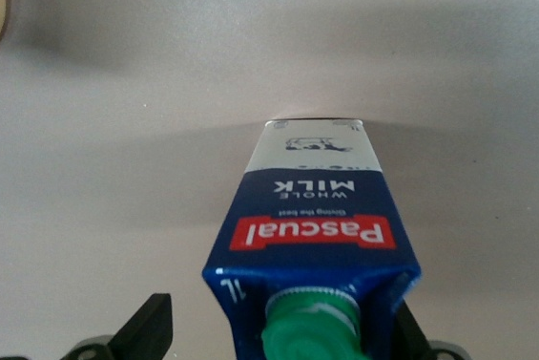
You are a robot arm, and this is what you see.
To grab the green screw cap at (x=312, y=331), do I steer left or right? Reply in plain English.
From the hand's current position, the green screw cap at (x=312, y=331) is to the right.
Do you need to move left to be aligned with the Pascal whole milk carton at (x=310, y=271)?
Nope
